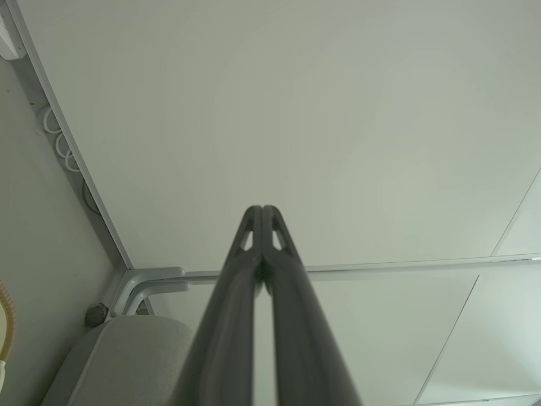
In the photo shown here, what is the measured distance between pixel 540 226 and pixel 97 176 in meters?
1.277

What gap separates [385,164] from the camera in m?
0.693

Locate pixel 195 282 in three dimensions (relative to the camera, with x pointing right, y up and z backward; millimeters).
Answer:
(-255, -269, -943)

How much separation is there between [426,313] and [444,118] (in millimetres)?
747

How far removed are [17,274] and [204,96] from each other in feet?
1.777

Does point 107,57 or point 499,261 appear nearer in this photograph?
point 107,57

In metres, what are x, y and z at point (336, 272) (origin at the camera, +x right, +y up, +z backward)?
(0.217, -0.227, -0.917)

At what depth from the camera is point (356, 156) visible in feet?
2.219

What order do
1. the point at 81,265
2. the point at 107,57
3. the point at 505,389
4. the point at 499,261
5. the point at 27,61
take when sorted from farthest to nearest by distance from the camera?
the point at 505,389, the point at 499,261, the point at 81,265, the point at 27,61, the point at 107,57

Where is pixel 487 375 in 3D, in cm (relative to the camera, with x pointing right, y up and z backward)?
(105.7, -84.3, -131.7)

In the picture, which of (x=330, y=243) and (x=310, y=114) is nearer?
(x=310, y=114)

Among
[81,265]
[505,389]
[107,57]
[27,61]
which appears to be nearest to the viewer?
[107,57]

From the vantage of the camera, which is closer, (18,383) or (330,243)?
(18,383)

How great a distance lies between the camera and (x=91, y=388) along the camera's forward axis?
0.542 metres

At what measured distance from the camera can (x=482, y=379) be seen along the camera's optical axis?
4.386 ft

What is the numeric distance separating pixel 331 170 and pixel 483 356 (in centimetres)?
121.9

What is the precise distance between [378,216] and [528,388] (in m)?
1.573

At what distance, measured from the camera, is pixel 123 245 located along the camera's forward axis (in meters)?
0.836

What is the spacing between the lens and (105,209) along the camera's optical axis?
755 millimetres

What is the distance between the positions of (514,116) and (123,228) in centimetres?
105.2

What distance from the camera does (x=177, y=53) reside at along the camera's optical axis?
534 mm

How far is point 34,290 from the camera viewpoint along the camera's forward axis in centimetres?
59.6

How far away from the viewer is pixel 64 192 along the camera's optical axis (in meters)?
0.707
